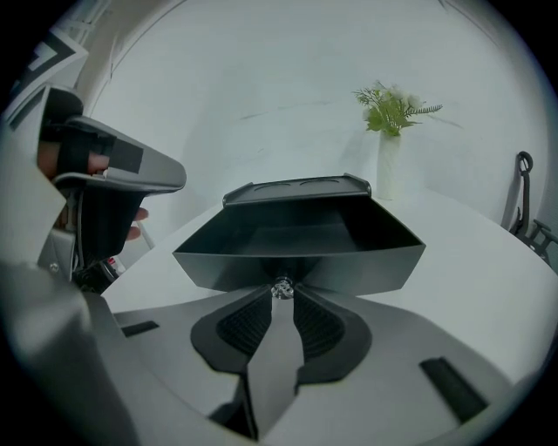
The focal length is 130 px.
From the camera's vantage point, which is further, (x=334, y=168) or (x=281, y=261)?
(x=334, y=168)

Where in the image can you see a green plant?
(390,118)

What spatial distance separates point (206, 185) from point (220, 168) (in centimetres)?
10.9

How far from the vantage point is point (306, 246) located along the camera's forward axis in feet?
0.599

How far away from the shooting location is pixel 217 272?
0.125m

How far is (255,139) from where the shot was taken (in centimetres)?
41.2

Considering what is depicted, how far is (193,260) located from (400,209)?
408 mm

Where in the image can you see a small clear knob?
[282,288]

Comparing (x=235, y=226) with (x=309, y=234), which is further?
(x=235, y=226)

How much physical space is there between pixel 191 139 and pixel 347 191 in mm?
610

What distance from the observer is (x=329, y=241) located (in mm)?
181

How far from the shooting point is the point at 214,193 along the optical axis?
53.2cm

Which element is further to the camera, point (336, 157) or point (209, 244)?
point (336, 157)

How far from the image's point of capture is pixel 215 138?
1.394 ft

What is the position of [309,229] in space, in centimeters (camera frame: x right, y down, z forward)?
(4.6, 1.2, 21.1)

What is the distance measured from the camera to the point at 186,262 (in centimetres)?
12.8

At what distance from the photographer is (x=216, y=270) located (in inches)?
4.89

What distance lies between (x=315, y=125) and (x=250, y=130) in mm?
218

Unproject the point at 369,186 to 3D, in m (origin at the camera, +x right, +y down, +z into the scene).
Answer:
(0.126, -0.051, 0.165)
